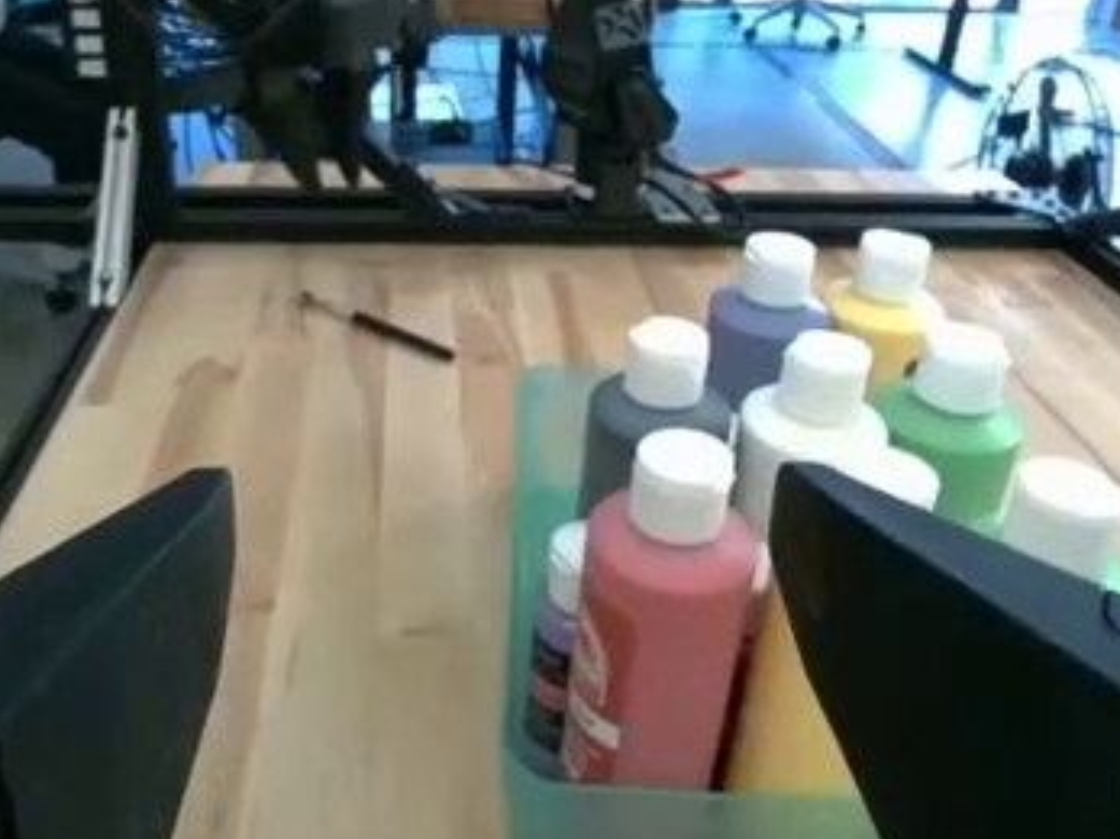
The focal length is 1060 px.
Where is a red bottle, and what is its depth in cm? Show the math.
Location: (669, 537)
Endpoints: (582, 600), (743, 619)
Apparent size = √((743 − 582)² + (619 − 600)²) = 162 px
Real size ≈ 4.5 cm
Distance from the camera = focal length × real size ÷ apparent size = 1060 × 4.5 ÷ 162 = 29.4 cm
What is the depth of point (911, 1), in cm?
471.9
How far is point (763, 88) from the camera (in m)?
4.216
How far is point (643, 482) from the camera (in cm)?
29.2
